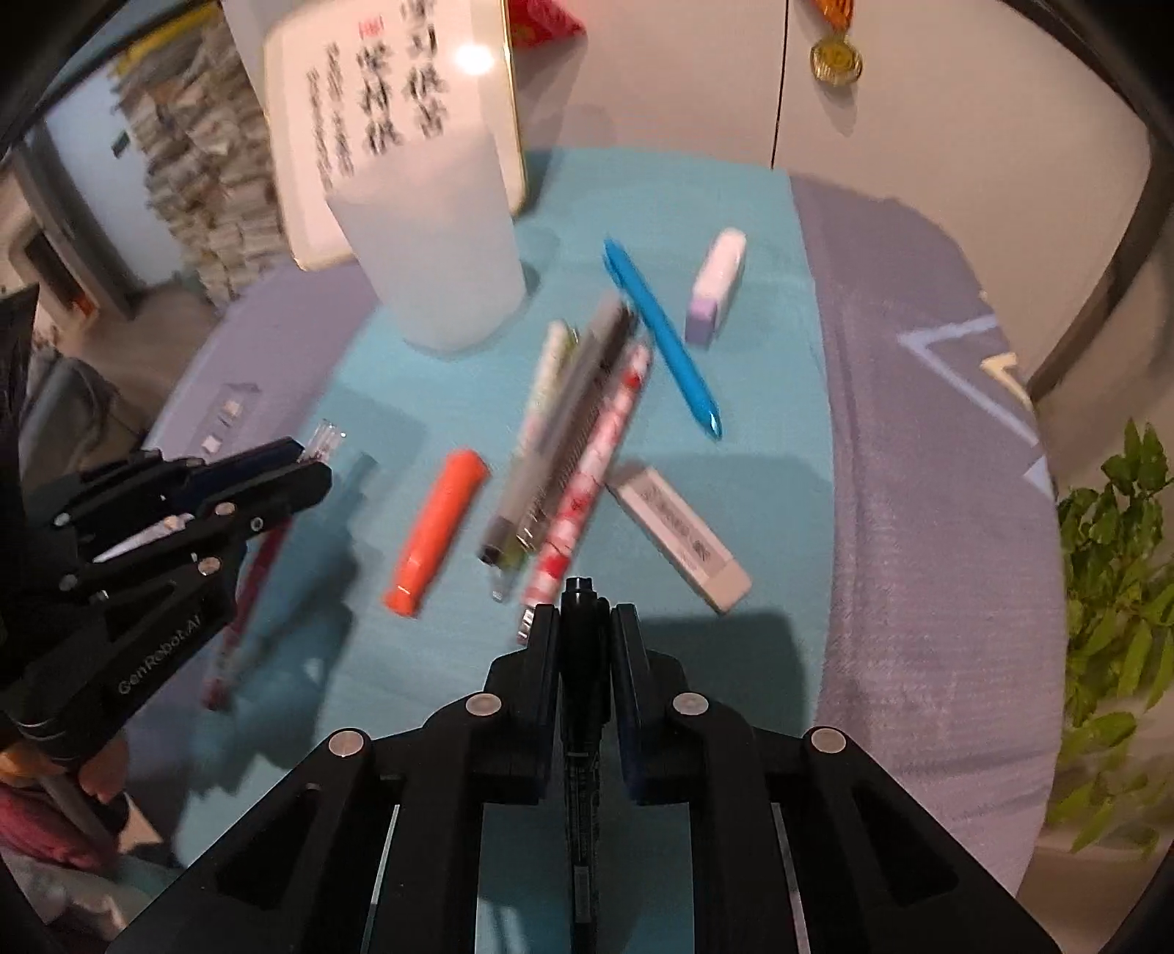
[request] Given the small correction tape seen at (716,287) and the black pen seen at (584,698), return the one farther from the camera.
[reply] small correction tape
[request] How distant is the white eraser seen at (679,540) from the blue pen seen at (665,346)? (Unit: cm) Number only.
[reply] 9
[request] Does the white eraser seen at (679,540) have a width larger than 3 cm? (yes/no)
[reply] No.
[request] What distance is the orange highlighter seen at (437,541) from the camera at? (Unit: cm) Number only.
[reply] 16
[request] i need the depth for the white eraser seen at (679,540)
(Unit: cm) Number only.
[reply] 15
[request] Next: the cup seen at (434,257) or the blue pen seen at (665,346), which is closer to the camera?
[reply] cup
